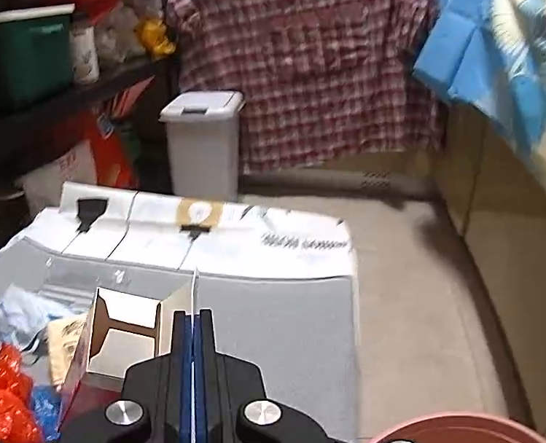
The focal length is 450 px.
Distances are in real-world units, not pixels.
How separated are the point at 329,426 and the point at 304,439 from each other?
277 mm

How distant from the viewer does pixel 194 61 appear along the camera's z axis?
4.196 feet

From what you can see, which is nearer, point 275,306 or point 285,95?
point 275,306

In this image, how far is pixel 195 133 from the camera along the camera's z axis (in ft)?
3.762

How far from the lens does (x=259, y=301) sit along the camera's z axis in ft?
1.537

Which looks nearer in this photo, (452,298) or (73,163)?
(73,163)

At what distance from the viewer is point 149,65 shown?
108.4 cm

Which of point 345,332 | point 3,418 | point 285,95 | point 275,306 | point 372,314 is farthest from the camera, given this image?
point 285,95

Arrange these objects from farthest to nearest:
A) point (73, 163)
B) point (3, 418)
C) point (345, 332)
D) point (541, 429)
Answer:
point (73, 163), point (541, 429), point (345, 332), point (3, 418)

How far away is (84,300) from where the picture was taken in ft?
1.492

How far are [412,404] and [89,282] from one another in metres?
0.587

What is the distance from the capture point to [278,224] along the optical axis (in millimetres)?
589

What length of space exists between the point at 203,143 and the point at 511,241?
79.4 cm

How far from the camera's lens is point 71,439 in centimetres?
6.6

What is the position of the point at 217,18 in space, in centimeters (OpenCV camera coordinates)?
(-14.5, -59.4, 121.0)

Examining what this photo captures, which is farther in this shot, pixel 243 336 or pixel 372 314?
pixel 372 314

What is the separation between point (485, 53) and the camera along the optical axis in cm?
76.4

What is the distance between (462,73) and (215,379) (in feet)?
3.024

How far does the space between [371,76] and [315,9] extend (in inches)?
9.96

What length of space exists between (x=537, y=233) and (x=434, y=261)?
0.494 metres

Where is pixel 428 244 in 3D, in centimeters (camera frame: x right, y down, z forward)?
(44.2, 6.4, 121.4)

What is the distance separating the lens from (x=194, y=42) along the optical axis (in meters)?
1.251

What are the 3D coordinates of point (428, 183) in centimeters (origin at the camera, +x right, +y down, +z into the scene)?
(51.8, -12.3, 142.0)
